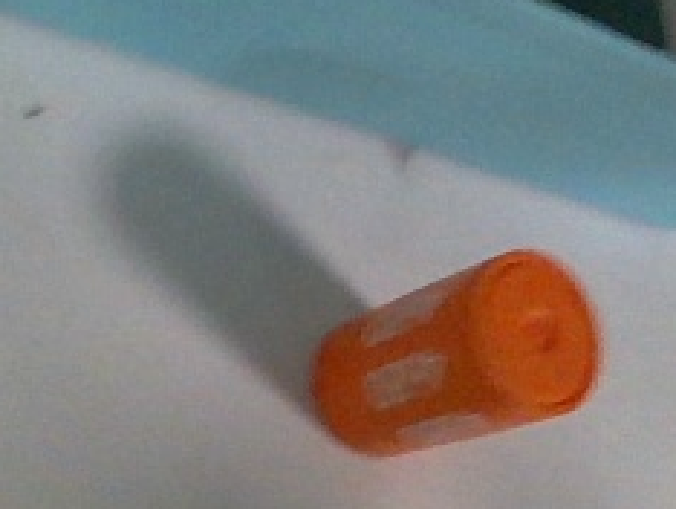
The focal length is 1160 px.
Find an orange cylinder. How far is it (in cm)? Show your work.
Position in the image: (489, 348)
Edge pixels: (430, 287), (478, 433)
Size in pixels = √((478 - 430)² + (433 - 287)²) = 154 px
True size ≈ 4.1 cm
Distance = focal length × true size / size in pixels = 1160 × 4.1 / 154 = 30.9 cm
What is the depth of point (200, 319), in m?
0.34
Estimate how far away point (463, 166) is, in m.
0.41
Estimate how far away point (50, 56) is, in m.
0.34
